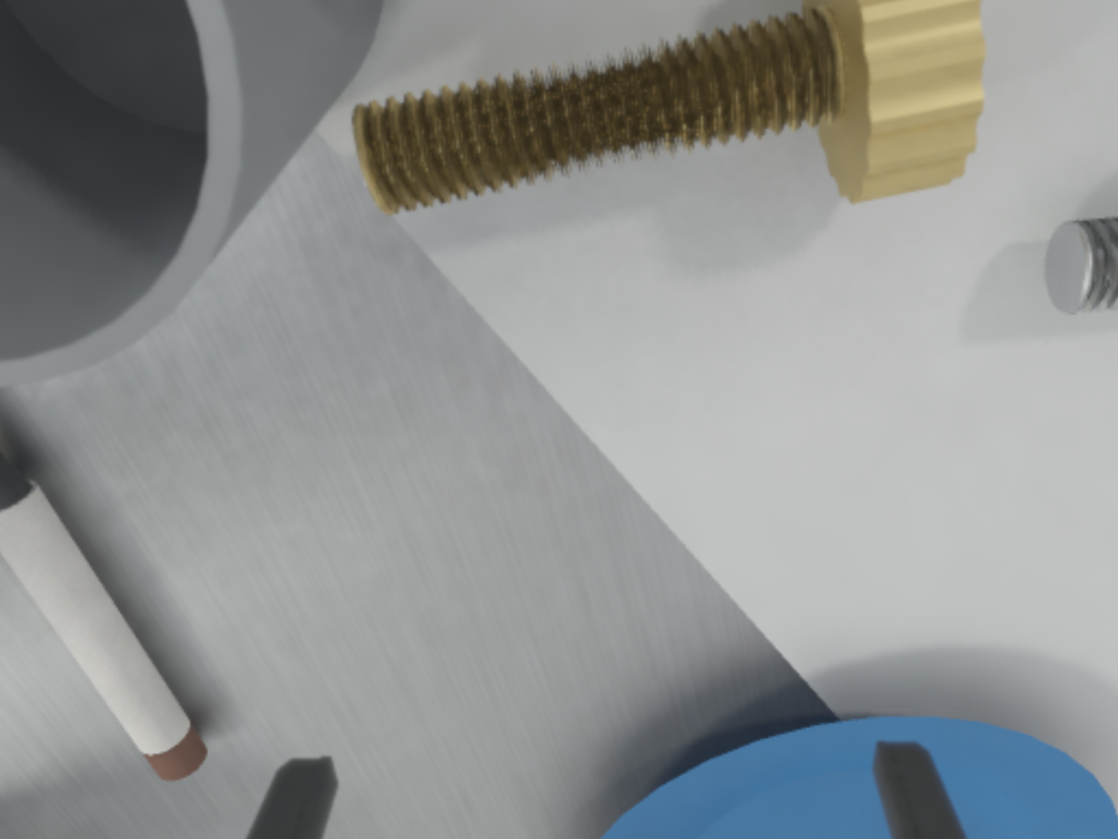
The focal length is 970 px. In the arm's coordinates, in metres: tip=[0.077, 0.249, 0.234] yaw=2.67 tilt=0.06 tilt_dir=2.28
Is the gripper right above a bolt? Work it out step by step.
Bolt: pixel (828, 62)
Spot straight below the gripper: (575, 272)
Gap right in the image ≈ 0.044 m
Gap up in the image ≈ 0.048 m
Image right, in the arm's axes = (cos(yaw), sin(yaw)) = (cos(2.67), sin(2.67)) = (-0.891, 0.454)
Image up, in the arm's axes = (-sin(yaw), cos(yaw)) = (-0.454, -0.891)
Move = gap right × image right + gap up × image up = 0.044 × (-0.891, 0.454) + 0.048 × (-0.454, -0.891) = (-0.061, -0.023) m
Target = tip + move = (0.077, 0.249) + (-0.061, -0.023) = (0.016, 0.226) m
Distance to move = √((-0.061)² + (-0.023)²) = 0.065 m
Lined up (within 0.02 m)? 0.065 ≥ 0.02, so no
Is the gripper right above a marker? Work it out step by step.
Marker: pixel (70, 597)
Spot straight below the gripper: (575, 272)
Gap right in the image ≈ -0.125 m
Gap up in the image ≈ -0.073 m
Image right, in the arm's axes = (cos(yaw), sin(yaw)) = (cos(2.67), sin(2.67)) = (-0.891, 0.454)
Image up, in the arm's axes = (-sin(yaw), cos(yaw)) = (-0.454, -0.891)
Move = gap right × image right + gap up × image up = -0.125 × (-0.891, 0.454) + (-0.073) × (-0.454, -0.891) = (0.145, 0.008) m
Target = tip + move = (0.077, 0.249) + (0.145, 0.008) = (0.222, 0.257) m
Distance to move = √(0.145² + 0.008²) = 0.145 m
Lined up (within 0.02 m)? 0.145 ≥ 0.02, so no
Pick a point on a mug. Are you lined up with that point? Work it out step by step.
Mug: pixel (84, 110)
Spot straight below the gripper: (575, 272)
Gap right in the image ≈ -0.086 m
Gap up in the image ≈ 0.039 m
Image right, in the arm's axes = (cos(yaw), sin(yaw)) = (cos(2.67), sin(2.67)) = (-0.891, 0.454)
Image up, in the arm's axes = (-sin(yaw), cos(yaw)) = (-0.454, -0.891)
Move = gap right × image right + gap up × image up = -0.086 × (-0.891, 0.454) + 0.039 × (-0.454, -0.891) = (0.059, -0.074) m
Target = tip + move = (0.077, 0.249) + (0.059, -0.074) = (0.136, 0.175) m
Distance to move = √(0.059² + (-0.074)²) = 0.095 m
Lined up (within 0.02 m)? 0.095 ≥ 0.02, so no
